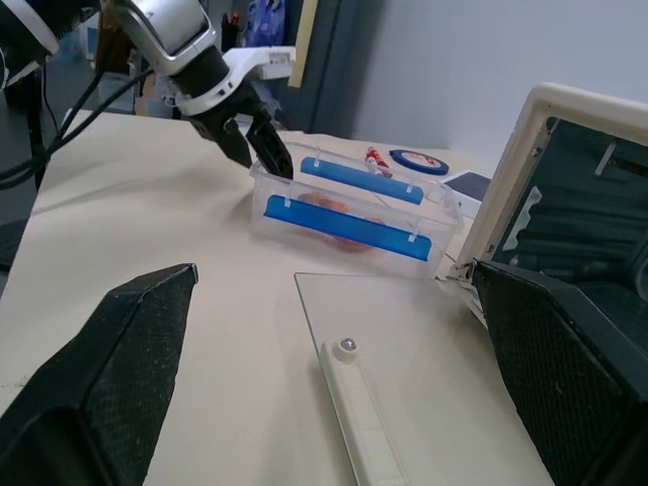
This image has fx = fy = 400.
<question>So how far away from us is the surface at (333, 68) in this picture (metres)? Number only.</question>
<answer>1.052</answer>
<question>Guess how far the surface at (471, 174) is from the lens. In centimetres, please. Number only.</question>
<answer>70.8</answer>
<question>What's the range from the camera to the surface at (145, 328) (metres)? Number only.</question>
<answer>0.071</answer>
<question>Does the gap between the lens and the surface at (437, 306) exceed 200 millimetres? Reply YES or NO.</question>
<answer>YES</answer>
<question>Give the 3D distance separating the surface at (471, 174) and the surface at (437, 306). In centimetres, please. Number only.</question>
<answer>44.0</answer>
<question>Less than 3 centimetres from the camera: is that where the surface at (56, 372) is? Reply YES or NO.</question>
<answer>NO</answer>
